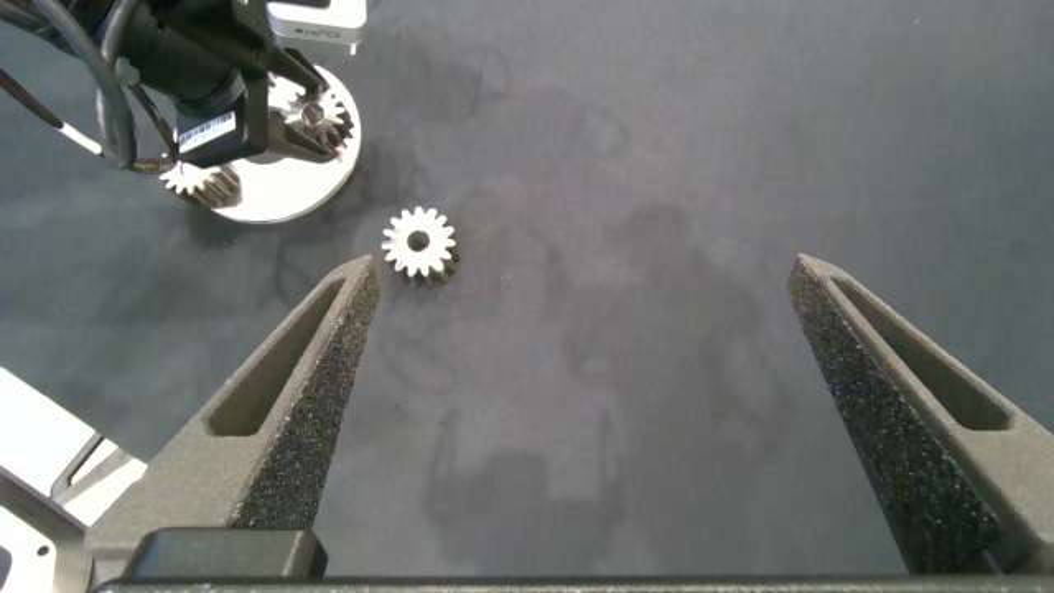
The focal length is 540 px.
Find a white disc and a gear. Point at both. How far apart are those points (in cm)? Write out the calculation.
White disc: pixel (287, 186), depth ≈ 39.1 cm
Gear: pixel (419, 247), depth ≈ 38.6 cm
Gap in the image plane ≈ 10.8 cm
Depth gap = 39.1 − 38.6 = 0.5 cm
Total distance = √(gap in the image plane² + depth gap²) = √(10.8² + 0.5²) = 10.8 cm
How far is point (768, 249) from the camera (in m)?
0.403
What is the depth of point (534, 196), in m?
0.406
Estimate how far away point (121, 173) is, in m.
0.399
